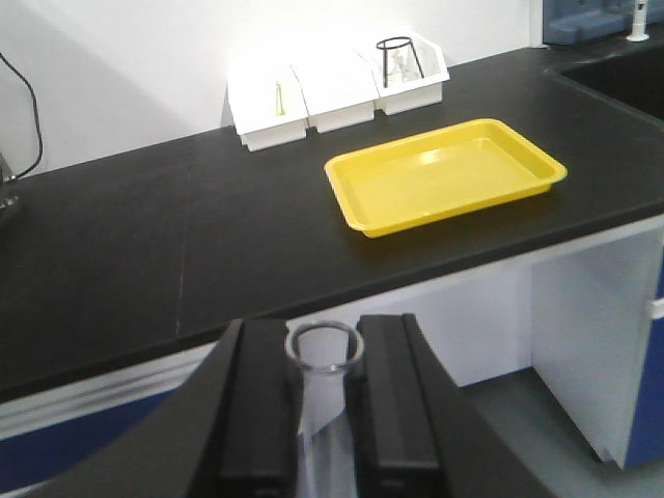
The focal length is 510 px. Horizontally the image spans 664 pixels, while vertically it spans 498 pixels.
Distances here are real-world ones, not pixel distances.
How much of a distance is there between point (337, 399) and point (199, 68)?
4.017 ft

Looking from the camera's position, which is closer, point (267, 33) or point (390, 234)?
point (390, 234)

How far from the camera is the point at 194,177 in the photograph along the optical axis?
1068 mm

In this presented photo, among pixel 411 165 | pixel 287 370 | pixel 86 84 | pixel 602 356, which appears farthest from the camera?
pixel 86 84

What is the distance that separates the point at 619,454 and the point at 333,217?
0.821 m

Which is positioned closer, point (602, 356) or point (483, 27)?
point (602, 356)

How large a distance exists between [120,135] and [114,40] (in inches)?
8.70

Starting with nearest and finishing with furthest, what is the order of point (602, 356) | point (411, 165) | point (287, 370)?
point (287, 370) → point (411, 165) → point (602, 356)

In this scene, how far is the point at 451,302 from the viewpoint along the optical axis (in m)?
1.220

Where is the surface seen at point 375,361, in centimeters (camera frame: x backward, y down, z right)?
(-10.5, 2.7, 1.1)

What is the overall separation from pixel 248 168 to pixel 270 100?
0.267 meters

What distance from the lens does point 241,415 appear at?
91mm

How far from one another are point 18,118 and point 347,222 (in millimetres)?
866

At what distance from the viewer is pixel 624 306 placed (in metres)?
0.915

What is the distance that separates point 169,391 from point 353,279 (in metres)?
0.296

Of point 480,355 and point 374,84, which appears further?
point 480,355

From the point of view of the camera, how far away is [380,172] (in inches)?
36.44

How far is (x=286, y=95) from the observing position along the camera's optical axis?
46.01 inches

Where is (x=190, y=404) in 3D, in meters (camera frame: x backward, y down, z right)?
(-0.088, 0.030, -0.023)

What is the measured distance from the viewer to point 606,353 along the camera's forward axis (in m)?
1.018

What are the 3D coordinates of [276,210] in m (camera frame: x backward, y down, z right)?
(-0.891, -0.029, -0.081)

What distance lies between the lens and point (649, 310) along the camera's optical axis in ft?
2.786

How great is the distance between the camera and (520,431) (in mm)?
1259
